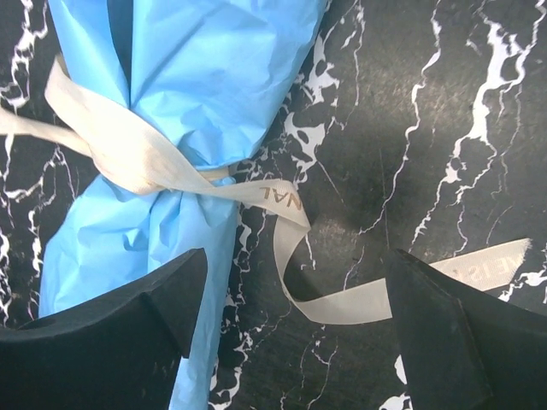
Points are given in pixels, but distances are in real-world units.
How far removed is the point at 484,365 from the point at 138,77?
0.176 metres

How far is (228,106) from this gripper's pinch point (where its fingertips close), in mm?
85

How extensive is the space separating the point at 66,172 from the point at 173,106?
156 mm

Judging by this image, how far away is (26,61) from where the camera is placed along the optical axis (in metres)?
0.287

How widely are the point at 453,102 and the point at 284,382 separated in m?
0.226

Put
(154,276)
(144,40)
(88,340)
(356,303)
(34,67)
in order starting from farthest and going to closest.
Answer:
(34,67)
(356,303)
(144,40)
(154,276)
(88,340)

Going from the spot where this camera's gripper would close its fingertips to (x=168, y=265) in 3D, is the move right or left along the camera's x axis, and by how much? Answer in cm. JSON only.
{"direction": "left", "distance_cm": 3.8}

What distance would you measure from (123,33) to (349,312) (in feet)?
0.685

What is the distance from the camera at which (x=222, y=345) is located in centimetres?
28.6

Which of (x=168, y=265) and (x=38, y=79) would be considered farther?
(x=38, y=79)

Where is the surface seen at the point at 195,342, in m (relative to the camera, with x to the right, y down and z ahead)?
(-0.042, 0.074, 0.202)

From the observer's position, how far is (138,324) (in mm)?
89

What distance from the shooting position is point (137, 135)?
183 mm

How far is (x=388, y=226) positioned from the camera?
232 mm

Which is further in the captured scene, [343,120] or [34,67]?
[34,67]

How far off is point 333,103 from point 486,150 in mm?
94

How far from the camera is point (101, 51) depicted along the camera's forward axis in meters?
0.173

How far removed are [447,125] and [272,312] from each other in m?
0.171

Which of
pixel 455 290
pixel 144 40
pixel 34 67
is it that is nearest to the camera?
pixel 455 290

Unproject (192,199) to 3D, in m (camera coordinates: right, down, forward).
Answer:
(-0.043, -0.003, 0.204)

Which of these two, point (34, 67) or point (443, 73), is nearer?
point (443, 73)

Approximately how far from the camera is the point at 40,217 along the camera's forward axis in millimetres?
313

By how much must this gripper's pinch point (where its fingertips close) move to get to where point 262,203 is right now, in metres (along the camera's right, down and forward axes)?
(-0.009, -0.020, 0.069)

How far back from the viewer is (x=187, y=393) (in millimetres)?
201

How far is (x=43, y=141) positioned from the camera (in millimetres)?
297

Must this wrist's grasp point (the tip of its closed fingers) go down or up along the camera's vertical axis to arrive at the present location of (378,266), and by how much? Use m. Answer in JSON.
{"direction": "down", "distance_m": 0.021}

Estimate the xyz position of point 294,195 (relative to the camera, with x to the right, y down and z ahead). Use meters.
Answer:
(0.012, -0.006, 0.211)
